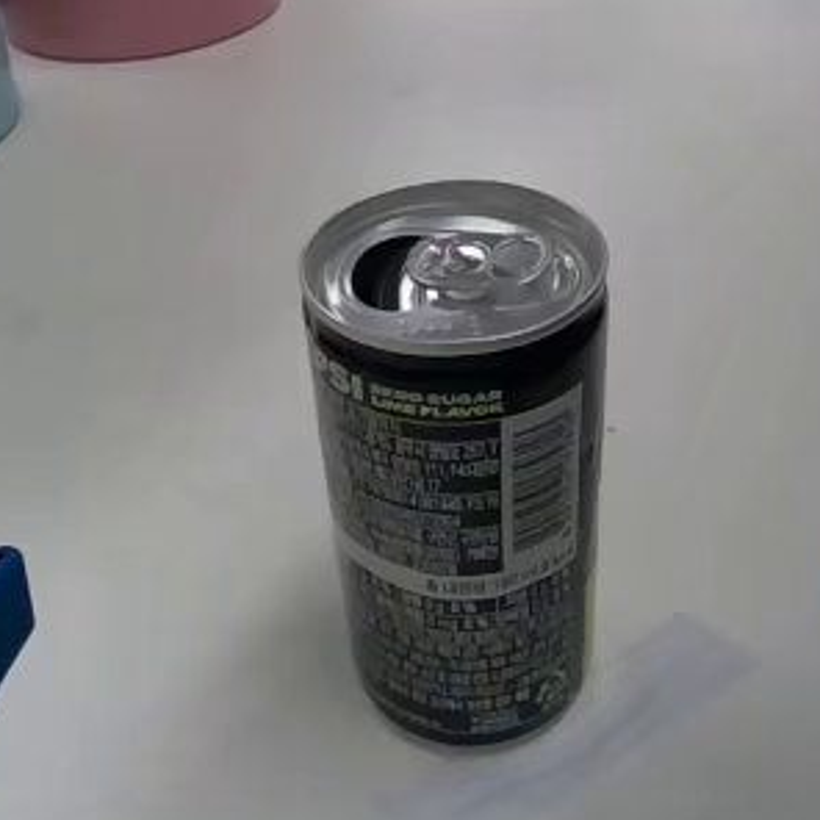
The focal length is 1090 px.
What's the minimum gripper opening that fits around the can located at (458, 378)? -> 4.9 centimetres
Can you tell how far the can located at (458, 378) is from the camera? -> 16.7 centimetres
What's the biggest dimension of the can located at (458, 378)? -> 11.1 centimetres
